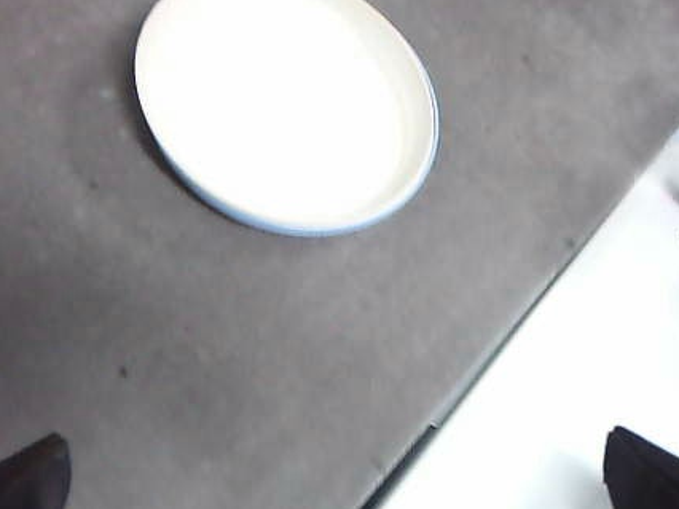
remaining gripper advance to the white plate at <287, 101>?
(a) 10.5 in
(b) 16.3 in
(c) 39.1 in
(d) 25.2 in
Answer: (b)
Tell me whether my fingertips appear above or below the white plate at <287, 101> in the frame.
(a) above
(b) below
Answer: (b)
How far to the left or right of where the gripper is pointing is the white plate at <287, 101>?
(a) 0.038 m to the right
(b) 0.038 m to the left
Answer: (b)
